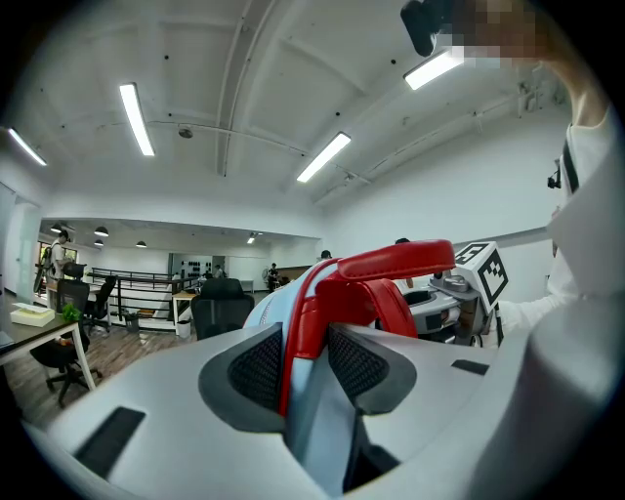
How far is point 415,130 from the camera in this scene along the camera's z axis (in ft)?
5.632

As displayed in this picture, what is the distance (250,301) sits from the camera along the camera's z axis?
1.182 m

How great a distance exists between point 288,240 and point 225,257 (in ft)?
8.729

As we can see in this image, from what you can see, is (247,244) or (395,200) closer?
(395,200)

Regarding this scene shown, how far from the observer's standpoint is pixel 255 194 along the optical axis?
10.758ft

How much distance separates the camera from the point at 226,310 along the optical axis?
3.528 ft

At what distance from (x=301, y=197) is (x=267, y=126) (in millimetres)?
2136

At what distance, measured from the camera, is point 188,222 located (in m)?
2.469

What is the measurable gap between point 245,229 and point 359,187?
2787 millimetres

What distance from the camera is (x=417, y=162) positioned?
2118 millimetres

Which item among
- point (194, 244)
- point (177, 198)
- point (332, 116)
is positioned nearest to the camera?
point (332, 116)

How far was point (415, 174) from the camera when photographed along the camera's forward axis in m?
2.185

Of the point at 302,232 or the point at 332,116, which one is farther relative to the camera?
the point at 302,232

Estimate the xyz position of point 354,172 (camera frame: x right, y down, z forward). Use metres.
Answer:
(0.917, -1.688, 2.890)

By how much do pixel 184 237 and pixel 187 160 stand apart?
3.999 metres

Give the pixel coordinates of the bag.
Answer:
[313,436]

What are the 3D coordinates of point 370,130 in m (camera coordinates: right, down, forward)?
(0.958, -1.949, 1.900)

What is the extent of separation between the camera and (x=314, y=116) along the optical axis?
1.782 metres
